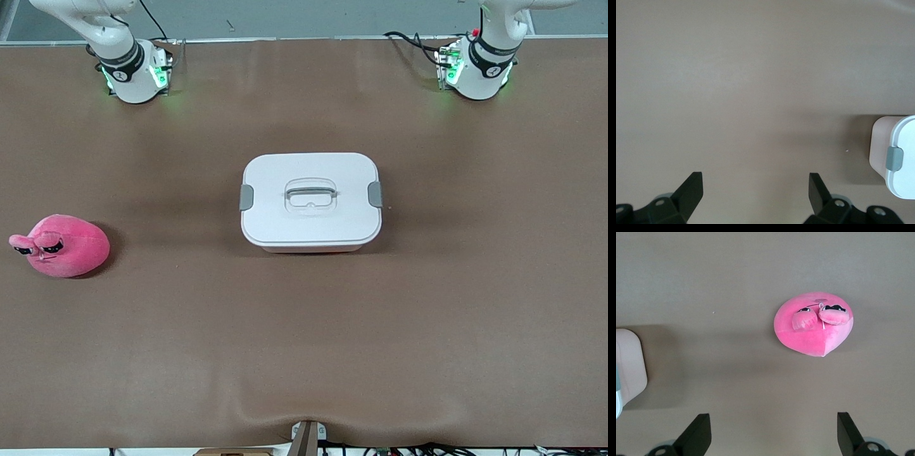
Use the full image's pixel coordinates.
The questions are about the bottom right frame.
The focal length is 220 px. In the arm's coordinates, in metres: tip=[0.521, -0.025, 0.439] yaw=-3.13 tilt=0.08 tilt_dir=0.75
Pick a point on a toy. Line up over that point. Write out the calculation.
Toy: at (815, 325)
Going straight down, the gripper lands at: (791, 340)
Error right in the image: about 0.050 m
Error up in the image: about 0.037 m
Image right, in the arm's axes = (cos(yaw), sin(yaw)) = (cos(-3.13), sin(-3.13)) = (-1.000, -0.012)
Image up, in the arm's axes = (-sin(yaw), cos(yaw)) = (0.012, -1.000)
Move = error right * image right + error up * image up = 0.050 * (-1.000, -0.012) + 0.037 * (0.012, -1.000) = (-0.050, -0.038) m
Target = tip + move = (0.521, -0.025) + (-0.050, -0.038) = (0.471, -0.063) m
Length of the move = sqrt((-0.050)^2 + (-0.038)^2) = 0.063 m
Lined up before the move (within 0.02 m)? 0.063 >= 0.02, so no
